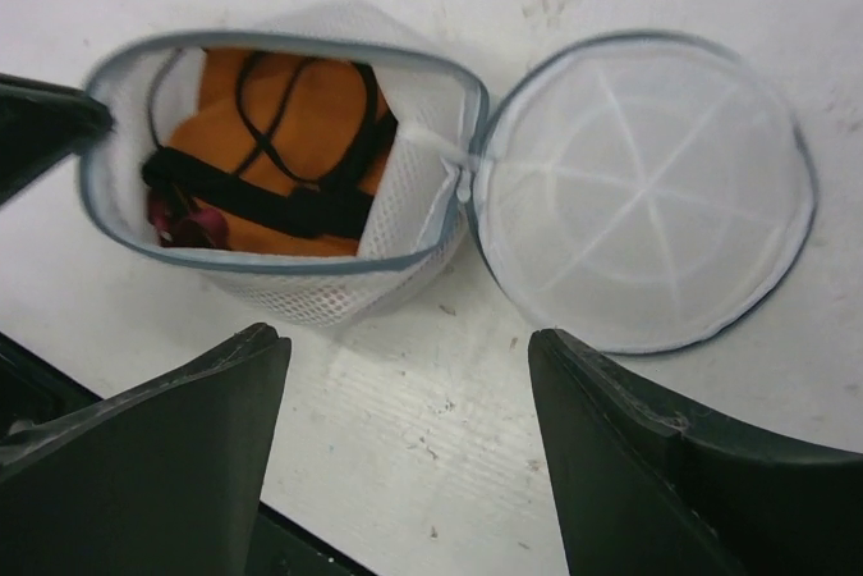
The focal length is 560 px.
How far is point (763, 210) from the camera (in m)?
0.276
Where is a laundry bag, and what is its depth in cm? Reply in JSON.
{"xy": [625, 182], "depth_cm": 29.4}
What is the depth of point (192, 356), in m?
0.378
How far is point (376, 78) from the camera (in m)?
0.282
